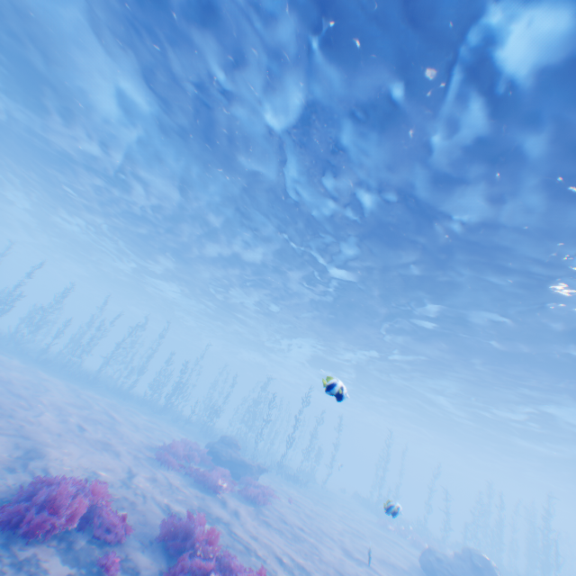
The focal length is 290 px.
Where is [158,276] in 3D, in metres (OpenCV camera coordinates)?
(-15.37, -1.34, 34.28)

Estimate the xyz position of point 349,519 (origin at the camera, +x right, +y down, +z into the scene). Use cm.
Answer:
(446, 1677, 2084)

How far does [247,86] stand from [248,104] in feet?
2.01

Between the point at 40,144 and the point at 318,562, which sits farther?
the point at 40,144

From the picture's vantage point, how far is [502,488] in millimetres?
69250

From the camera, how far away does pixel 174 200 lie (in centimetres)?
1823

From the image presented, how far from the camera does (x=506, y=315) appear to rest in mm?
14727

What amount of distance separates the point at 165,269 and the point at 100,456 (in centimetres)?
2287

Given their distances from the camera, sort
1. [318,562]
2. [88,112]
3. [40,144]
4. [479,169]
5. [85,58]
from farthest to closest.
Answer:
[40,144], [88,112], [85,58], [318,562], [479,169]

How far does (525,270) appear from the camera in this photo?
466 inches

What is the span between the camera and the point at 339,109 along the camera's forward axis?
936cm

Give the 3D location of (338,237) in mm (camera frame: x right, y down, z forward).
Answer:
(2615, -2615, 14812)

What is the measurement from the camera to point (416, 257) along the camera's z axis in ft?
45.3

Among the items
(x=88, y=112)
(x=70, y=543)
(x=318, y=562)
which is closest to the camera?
(x=70, y=543)

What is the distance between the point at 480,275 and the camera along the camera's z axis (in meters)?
13.1

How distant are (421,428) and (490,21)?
177 ft

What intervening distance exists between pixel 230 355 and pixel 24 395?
51162 millimetres

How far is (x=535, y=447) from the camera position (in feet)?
104

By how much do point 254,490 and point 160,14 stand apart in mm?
19410

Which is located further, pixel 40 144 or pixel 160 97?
pixel 40 144

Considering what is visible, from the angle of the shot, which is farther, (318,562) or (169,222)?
(169,222)

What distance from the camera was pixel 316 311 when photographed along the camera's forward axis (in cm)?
2419

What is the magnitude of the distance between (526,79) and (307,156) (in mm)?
6677
